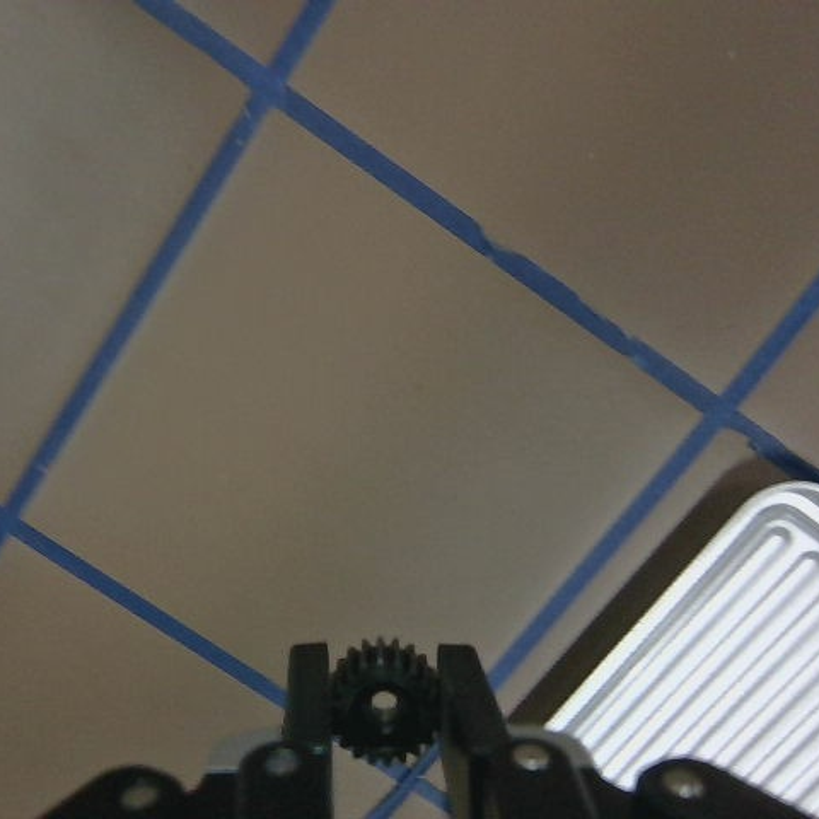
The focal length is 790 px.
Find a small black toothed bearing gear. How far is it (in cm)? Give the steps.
Pixel: (383, 683)
Opposite edges: (384, 642), (384, 761)
Apparent span = 761 - 642 = 119 px
Actual span ~ 2.2 cm
Distance = focal length * actual span / apparent span = 790 * 2.2 / 119 = 14.6 cm
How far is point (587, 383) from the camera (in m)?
0.355
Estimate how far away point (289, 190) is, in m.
0.344
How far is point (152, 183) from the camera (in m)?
0.348
